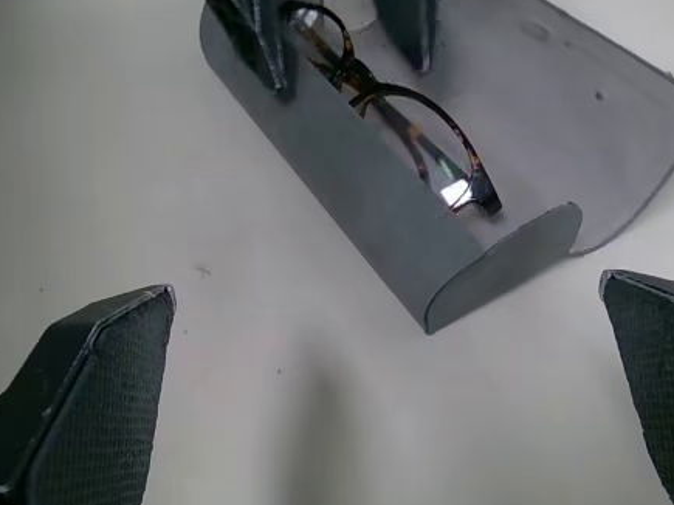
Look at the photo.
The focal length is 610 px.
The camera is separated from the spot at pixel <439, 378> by 6.5 in.
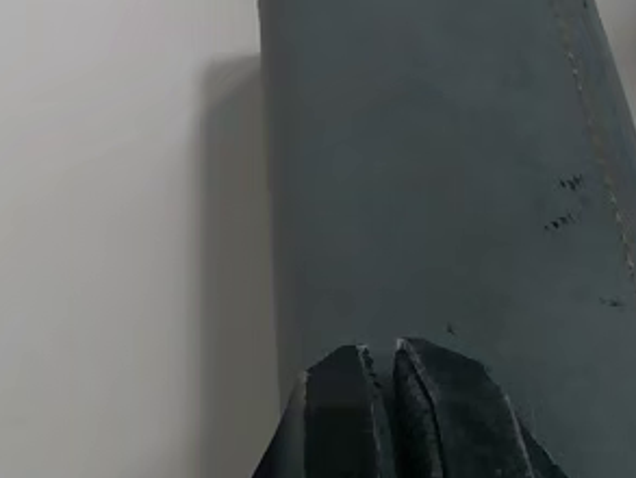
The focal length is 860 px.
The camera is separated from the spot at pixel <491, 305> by 4.1 in.
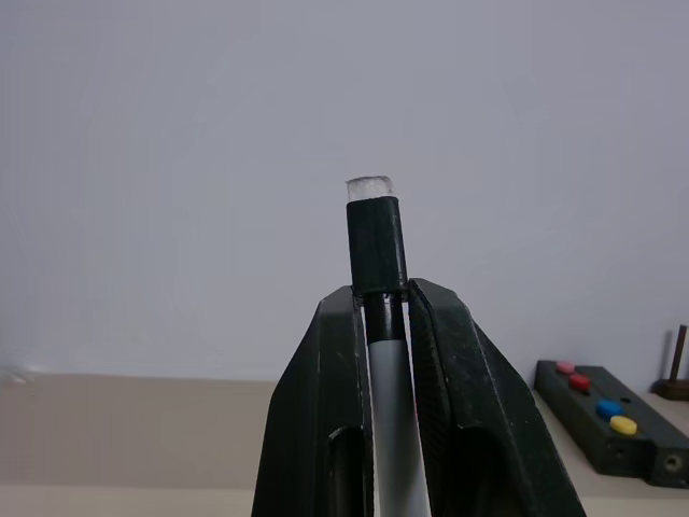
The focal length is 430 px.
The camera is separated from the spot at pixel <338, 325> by 3.0 in.
